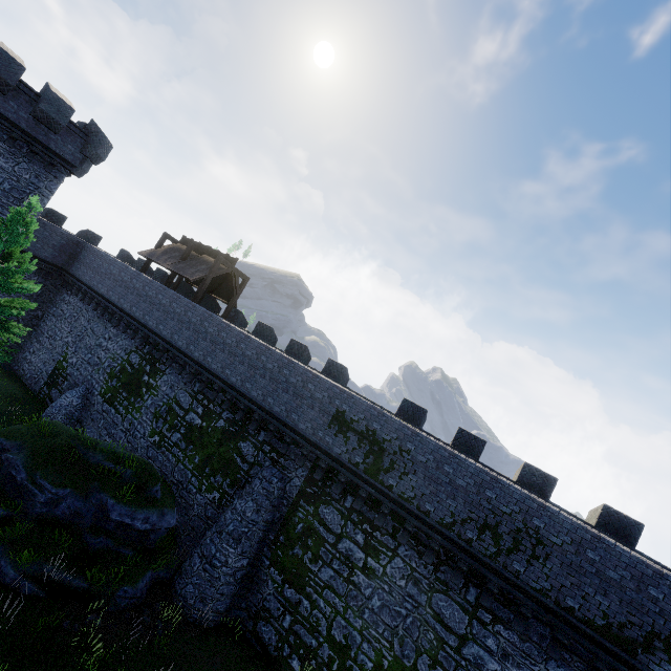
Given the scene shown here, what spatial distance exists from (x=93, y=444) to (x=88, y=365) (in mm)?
9942

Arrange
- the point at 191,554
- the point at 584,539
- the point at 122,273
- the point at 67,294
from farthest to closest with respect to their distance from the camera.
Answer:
the point at 67,294 → the point at 122,273 → the point at 191,554 → the point at 584,539

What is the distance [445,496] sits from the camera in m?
11.8

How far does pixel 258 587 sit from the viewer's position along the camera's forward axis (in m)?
13.7

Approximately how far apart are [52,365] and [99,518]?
16.0 metres

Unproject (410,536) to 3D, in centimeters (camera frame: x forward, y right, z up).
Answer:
(1227, 274, -734)

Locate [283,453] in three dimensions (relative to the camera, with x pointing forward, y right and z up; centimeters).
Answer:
(1484, -229, -522)

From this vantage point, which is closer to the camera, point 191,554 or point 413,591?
point 413,591

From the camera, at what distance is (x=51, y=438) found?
14.4 meters

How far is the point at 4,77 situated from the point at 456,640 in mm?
32044

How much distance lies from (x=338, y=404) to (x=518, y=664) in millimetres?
9822

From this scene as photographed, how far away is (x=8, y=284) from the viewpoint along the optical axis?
1473cm

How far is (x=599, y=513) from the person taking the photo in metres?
13.4

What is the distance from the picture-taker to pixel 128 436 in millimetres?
18719

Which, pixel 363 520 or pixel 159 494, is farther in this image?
pixel 159 494

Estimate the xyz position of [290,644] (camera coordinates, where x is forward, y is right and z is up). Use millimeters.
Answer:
(12641, -1679, -11633)

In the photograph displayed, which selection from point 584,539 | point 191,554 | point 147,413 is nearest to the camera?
point 584,539

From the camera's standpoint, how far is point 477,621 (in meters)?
10.9

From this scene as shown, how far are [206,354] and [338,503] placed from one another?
393 inches

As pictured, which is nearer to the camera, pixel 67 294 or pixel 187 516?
pixel 187 516

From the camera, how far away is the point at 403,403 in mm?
17500

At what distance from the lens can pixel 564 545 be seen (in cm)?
1026

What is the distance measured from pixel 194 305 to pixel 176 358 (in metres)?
3.16
